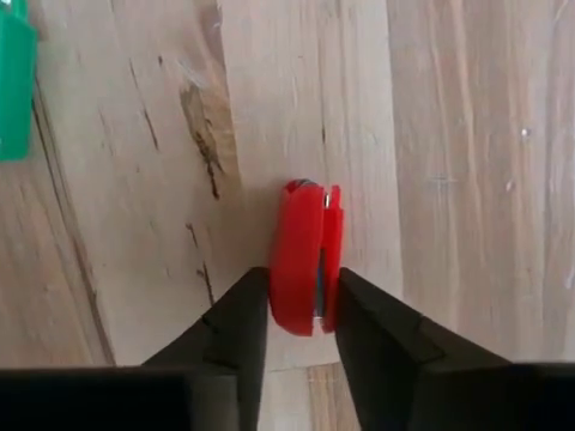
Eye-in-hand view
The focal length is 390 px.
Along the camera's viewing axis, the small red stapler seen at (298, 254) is 0.09 m out.
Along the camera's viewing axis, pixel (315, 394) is 0.12 m out.
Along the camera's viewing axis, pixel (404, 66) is 0.11 m out.
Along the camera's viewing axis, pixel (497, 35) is 0.11 m out.
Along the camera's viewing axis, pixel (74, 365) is 0.11 m out.
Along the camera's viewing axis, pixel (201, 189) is 0.11 m out.
